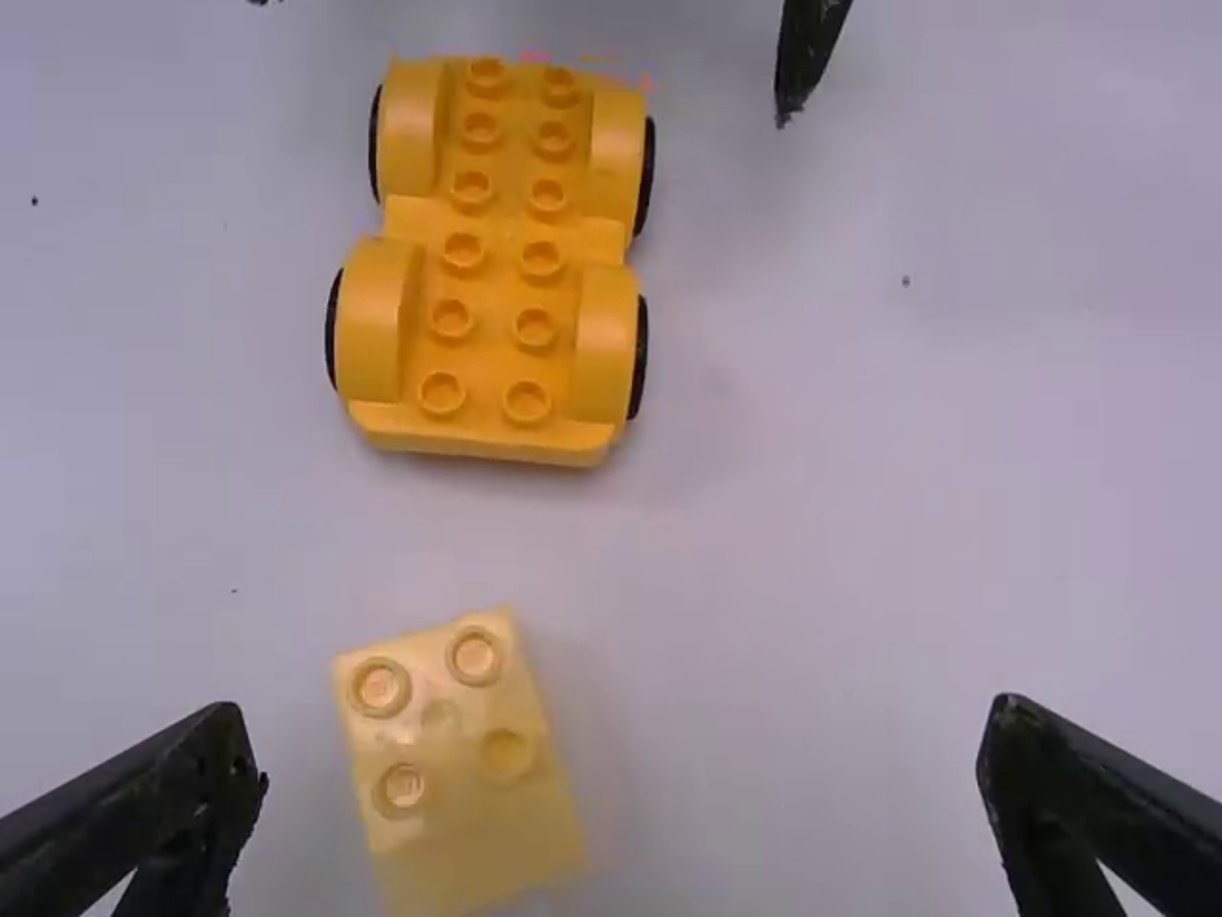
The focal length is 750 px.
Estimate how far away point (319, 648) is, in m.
0.142
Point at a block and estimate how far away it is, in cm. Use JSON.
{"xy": [457, 772], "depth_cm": 12.0}
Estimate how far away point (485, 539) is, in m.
0.153
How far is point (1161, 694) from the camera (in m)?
0.160
